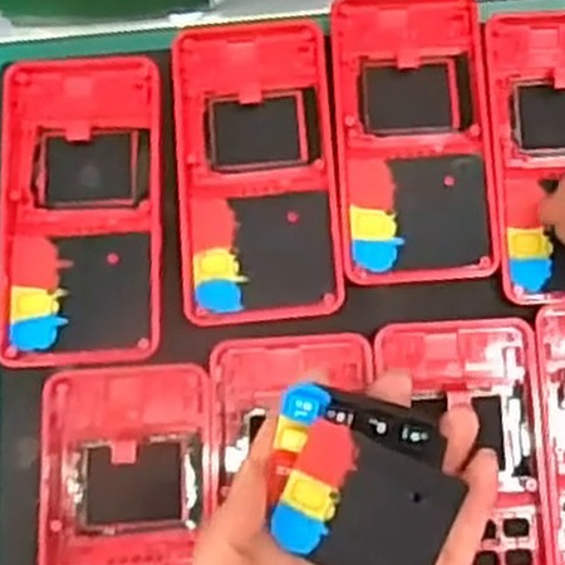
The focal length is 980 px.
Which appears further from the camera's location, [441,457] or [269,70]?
[269,70]

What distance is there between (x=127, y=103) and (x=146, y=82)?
13mm

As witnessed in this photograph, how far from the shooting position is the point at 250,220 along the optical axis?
1.306 feet

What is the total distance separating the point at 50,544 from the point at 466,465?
6.21 inches

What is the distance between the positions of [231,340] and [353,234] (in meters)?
0.063

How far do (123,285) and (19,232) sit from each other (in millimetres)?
48

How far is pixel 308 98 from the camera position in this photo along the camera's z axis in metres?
0.408

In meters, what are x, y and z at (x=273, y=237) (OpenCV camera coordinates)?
(-0.003, -0.018, 0.396)

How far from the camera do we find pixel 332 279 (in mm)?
390

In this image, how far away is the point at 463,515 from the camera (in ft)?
1.075

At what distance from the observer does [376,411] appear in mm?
334

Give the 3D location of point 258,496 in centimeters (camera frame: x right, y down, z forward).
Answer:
(-0.7, 6.9, 33.4)

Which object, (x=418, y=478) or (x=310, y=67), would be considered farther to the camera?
(x=310, y=67)

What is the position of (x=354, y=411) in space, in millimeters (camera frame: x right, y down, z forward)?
(25, 43, 335)

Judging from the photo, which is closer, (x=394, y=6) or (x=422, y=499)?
(x=422, y=499)

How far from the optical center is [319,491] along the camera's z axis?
13.04 inches

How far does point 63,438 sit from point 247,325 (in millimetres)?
81

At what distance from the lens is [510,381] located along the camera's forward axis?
378mm

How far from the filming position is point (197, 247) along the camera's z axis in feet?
1.304

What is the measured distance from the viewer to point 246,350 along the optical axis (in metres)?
0.385

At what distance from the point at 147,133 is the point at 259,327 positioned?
0.092m
